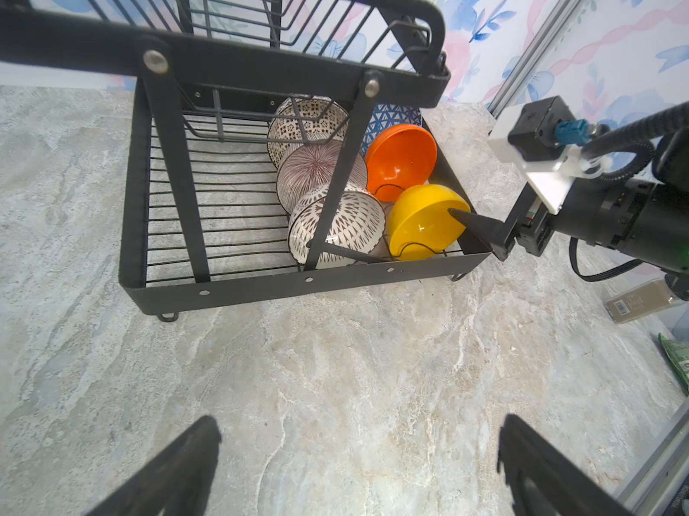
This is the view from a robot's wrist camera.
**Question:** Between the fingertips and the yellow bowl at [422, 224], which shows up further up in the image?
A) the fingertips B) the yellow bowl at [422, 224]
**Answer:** B

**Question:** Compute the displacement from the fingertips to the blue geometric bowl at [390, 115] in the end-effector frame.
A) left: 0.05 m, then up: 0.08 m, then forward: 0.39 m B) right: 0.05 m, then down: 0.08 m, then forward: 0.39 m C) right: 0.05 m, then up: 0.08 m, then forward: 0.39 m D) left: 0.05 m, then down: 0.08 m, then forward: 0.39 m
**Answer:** C

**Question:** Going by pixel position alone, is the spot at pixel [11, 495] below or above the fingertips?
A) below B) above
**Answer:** A

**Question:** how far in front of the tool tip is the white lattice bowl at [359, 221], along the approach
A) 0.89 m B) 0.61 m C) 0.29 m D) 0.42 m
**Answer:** C

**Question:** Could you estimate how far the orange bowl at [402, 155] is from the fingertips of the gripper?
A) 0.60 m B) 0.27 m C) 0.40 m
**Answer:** C

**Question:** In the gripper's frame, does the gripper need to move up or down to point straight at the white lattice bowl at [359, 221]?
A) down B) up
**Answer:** A

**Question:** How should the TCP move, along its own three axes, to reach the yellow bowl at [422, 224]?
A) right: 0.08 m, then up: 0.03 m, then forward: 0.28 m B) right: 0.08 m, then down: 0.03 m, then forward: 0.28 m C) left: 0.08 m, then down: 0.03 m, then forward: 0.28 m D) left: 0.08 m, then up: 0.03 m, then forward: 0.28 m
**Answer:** B

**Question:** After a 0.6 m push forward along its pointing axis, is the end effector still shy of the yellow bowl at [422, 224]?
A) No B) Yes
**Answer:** A

